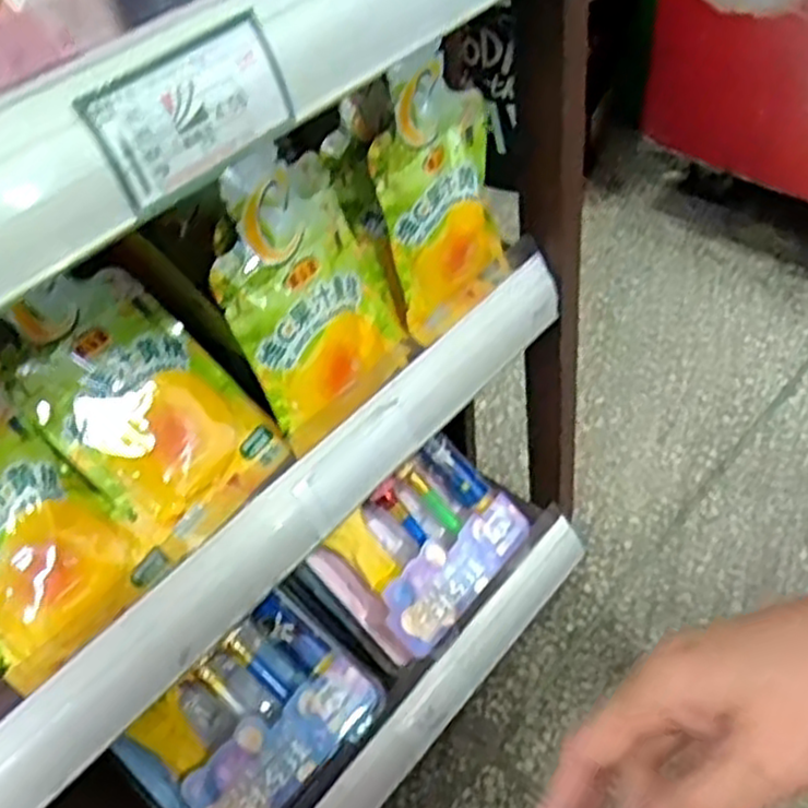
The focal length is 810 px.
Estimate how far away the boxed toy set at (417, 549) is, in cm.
57.3
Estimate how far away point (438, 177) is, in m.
0.40
